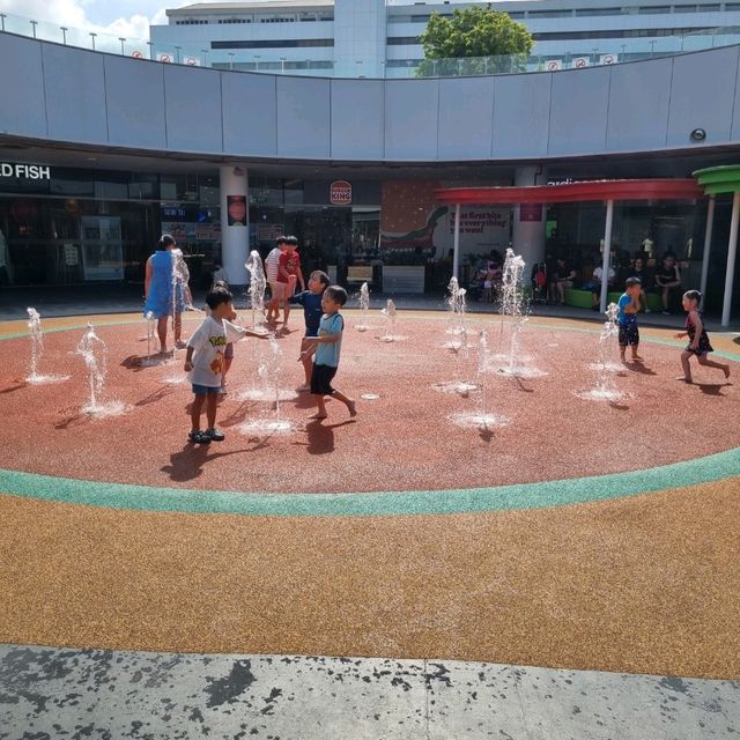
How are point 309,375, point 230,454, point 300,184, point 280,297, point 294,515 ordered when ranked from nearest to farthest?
point 294,515 → point 230,454 → point 309,375 → point 280,297 → point 300,184

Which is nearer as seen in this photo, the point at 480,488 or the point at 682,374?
the point at 480,488

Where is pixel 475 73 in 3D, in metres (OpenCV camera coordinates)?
(3.22, -9.02, 21.83)

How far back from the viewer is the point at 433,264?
26781 millimetres

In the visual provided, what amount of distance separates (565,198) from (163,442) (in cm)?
1546

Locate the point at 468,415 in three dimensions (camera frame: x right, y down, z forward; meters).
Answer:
(1.15, 0.53, 8.37)

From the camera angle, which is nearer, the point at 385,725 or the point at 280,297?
the point at 385,725

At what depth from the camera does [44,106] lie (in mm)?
17844

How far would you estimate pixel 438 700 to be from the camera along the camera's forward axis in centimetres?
332

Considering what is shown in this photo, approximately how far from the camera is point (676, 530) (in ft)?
17.1

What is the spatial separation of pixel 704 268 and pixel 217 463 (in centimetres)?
1610

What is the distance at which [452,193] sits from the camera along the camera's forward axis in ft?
71.4

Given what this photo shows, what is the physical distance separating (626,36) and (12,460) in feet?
275

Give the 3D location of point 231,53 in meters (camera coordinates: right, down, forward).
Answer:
(-4.13, -9.46, 21.47)

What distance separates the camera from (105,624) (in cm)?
389

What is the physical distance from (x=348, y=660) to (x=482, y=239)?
83.2 feet

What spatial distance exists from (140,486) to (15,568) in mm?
1539

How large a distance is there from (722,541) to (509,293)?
17.0 metres

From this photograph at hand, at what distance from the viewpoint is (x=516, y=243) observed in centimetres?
2348

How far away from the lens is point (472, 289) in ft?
77.0

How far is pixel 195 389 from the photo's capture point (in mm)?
6910

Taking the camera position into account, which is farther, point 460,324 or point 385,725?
point 460,324

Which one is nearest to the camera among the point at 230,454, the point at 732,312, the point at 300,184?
the point at 230,454
